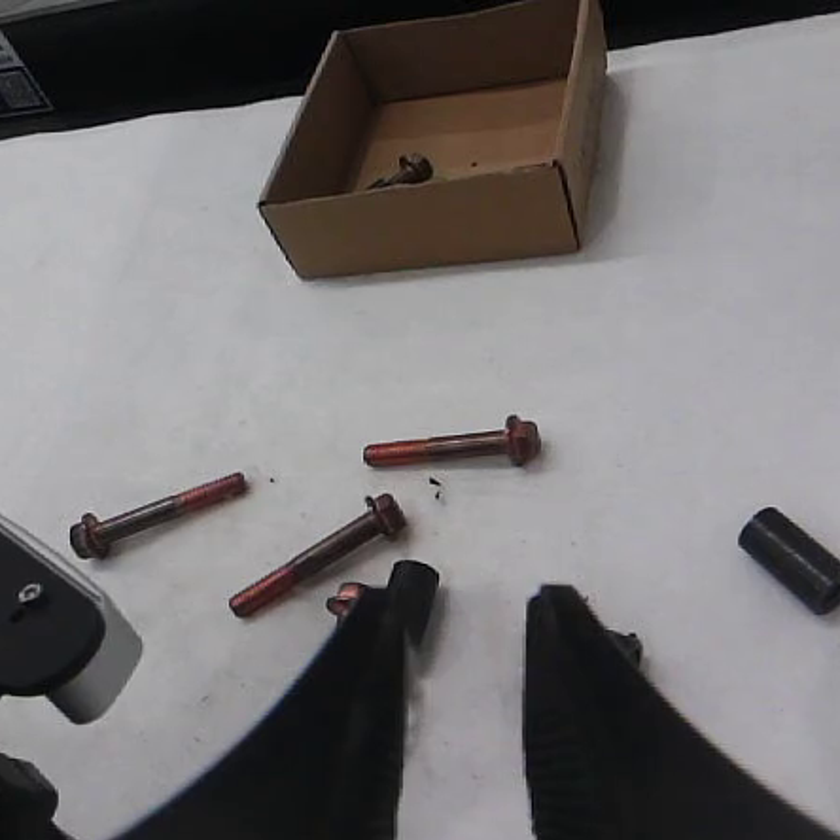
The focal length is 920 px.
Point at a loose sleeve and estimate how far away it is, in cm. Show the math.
Location: (795, 560)
Edge pixels: (778, 580), (815, 539)
Size in pixels = √((815 − 778)² + (580 − 539)²) = 55 px
Actual size ≈ 1.8 cm
Depth = focal length × actual size / size in pixels = 920 × 1.8 / 55 = 30.1 cm
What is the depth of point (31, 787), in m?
0.225
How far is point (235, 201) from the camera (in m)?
0.542
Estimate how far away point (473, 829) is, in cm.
28.2
